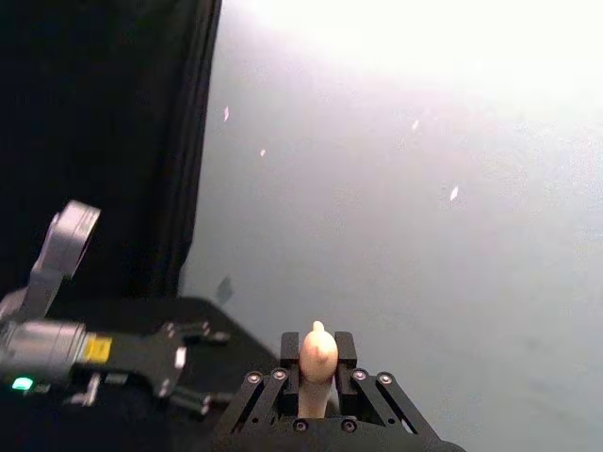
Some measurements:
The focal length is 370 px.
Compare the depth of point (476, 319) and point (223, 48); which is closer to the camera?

Point (476, 319)

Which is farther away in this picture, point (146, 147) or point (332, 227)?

Point (146, 147)

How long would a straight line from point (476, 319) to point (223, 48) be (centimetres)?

84.6 centimeters

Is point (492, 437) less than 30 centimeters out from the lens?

No

